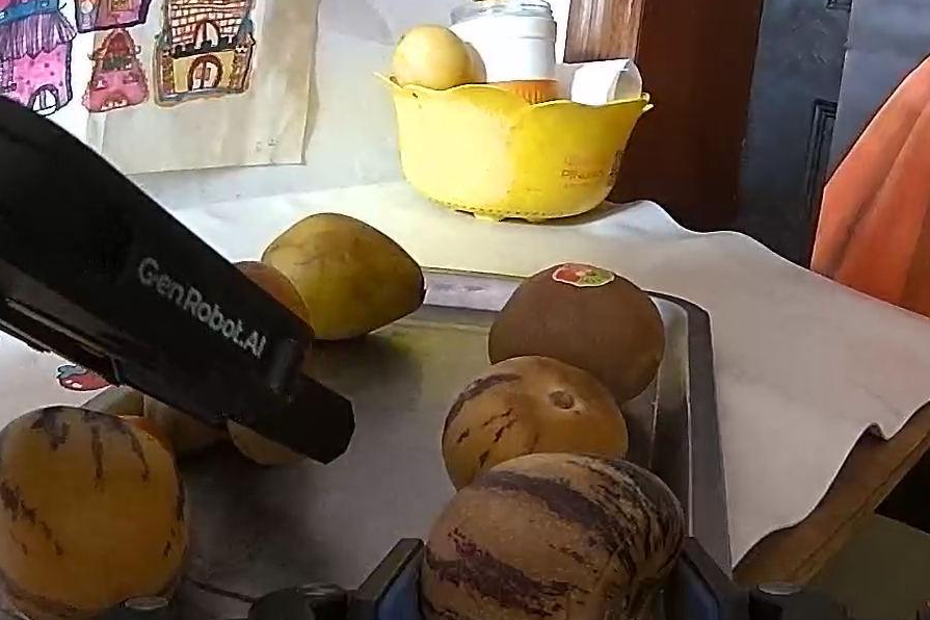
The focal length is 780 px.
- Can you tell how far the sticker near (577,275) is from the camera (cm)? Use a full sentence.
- In camera coordinates, the sticker near (577,275) has a depth of 27.1cm.
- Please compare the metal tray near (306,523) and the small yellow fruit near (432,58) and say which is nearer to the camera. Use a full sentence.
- For the metal tray near (306,523) versus the small yellow fruit near (432,58), closer to the camera is the metal tray.
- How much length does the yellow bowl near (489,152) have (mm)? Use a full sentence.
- Judging from the image, the yellow bowl near (489,152) is about 164mm long.
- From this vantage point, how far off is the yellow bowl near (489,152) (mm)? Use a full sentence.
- The distance between the lens and the yellow bowl near (489,152) is 518mm.
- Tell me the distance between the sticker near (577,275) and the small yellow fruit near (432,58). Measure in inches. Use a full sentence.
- Measured in 3D, the distance from the sticker near (577,275) to the small yellow fruit near (432,58) is 11.8in.
